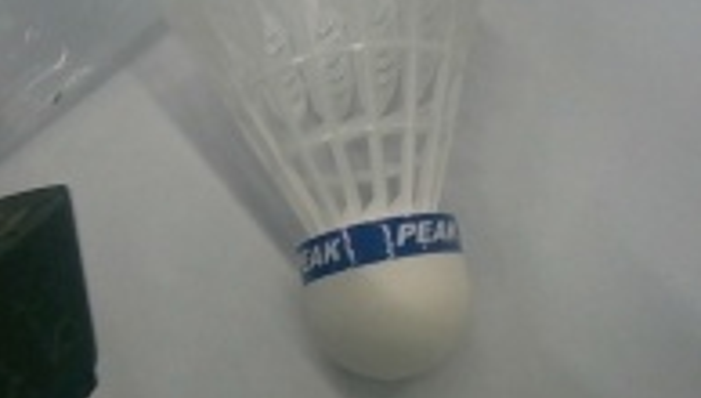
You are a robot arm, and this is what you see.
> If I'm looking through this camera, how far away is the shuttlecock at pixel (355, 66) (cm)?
12 centimetres
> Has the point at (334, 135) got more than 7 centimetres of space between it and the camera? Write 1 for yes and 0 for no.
1
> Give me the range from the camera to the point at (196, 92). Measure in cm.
17 centimetres
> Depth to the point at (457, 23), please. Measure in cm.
12 centimetres
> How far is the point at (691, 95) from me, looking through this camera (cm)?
14 centimetres
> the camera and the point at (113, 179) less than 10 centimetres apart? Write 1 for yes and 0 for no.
0
